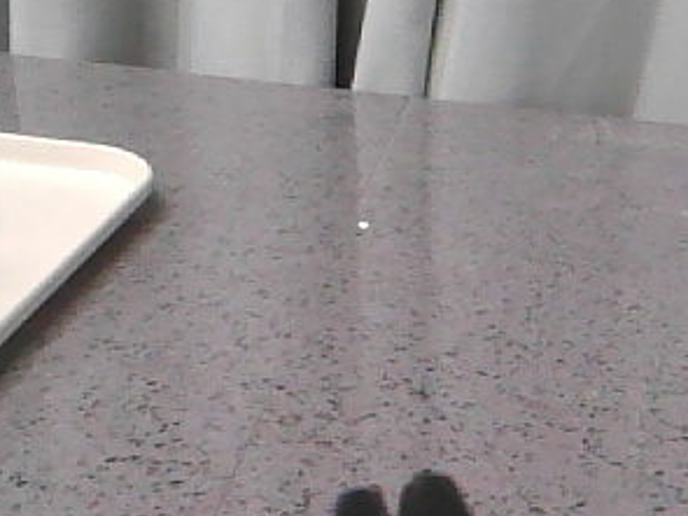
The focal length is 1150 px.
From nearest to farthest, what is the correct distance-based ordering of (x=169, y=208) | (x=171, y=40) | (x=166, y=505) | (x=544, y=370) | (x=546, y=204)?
(x=166, y=505), (x=544, y=370), (x=169, y=208), (x=546, y=204), (x=171, y=40)

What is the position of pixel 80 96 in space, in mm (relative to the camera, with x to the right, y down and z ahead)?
(-135, -82, 595)

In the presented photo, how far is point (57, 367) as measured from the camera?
336mm

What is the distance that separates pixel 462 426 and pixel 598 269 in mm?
130

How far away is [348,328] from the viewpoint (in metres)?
0.369

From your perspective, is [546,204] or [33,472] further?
[546,204]

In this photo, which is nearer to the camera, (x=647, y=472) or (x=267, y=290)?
(x=647, y=472)

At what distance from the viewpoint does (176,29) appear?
0.674 meters

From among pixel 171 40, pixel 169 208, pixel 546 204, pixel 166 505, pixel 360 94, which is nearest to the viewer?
pixel 166 505

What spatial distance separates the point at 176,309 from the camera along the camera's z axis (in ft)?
1.227

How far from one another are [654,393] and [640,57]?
35.0 cm

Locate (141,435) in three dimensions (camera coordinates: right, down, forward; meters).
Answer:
(-0.053, 0.047, 0.305)

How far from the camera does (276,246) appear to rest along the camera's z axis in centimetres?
42.8

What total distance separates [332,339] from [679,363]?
110 mm

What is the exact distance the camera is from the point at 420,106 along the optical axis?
0.618 m

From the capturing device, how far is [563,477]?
29.7cm

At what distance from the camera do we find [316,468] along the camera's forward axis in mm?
296

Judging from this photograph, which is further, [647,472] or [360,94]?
[360,94]

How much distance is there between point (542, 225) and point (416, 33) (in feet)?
0.657

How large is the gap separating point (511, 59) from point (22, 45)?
280mm

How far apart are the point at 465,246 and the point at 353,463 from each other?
0.519 feet

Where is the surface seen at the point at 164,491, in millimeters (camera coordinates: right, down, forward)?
(-44, 57, 282)

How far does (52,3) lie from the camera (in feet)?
2.161
